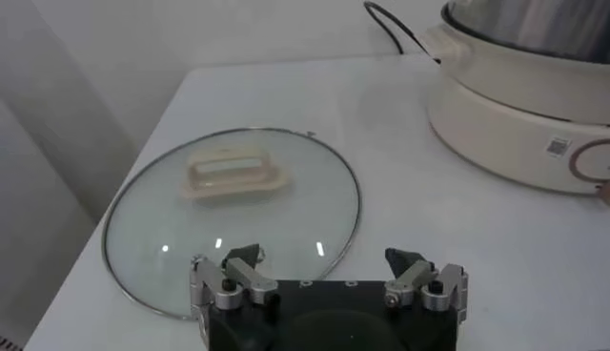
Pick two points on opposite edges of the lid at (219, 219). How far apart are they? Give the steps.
Physical size ≈ 27.6 cm
Edge pixels: (104, 254), (355, 179)
Size in the image = sqrt((355 - 104)^2 + (254 - 179)^2) = 262 px
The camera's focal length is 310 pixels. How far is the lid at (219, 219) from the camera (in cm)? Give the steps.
Distance = focal length * physical size / size in the image = 310 * 27.6 / 262 = 32.7 cm
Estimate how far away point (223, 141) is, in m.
0.441
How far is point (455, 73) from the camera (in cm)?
35.9
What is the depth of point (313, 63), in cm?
64.9
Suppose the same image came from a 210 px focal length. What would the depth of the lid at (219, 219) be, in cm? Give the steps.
Distance = focal length * physical size / size in the image = 210 * 27.6 / 262 = 22.1 cm
